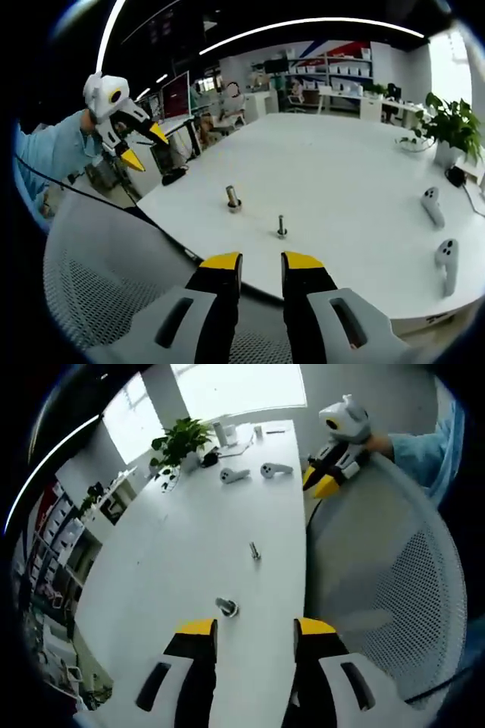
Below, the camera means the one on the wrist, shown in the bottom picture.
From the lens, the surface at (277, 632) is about 29.3 cm away.
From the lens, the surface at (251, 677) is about 24.4 cm away.
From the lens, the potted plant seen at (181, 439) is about 70.6 cm away.
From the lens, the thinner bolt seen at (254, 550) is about 38.2 cm away.
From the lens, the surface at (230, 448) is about 96.2 cm away.
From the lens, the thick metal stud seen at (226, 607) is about 31.1 cm away.
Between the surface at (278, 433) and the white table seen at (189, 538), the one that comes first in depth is the white table seen at (189, 538).
